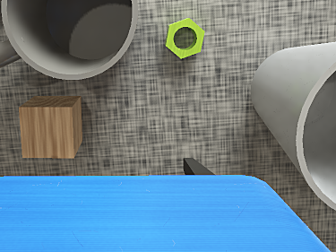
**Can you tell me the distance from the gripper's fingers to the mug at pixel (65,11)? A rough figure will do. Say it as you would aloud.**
Five inches

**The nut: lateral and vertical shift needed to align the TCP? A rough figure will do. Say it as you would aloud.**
Right: three inches, up: two inches

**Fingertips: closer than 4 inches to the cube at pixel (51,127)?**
Yes

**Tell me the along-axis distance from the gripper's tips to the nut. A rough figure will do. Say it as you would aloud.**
Four inches

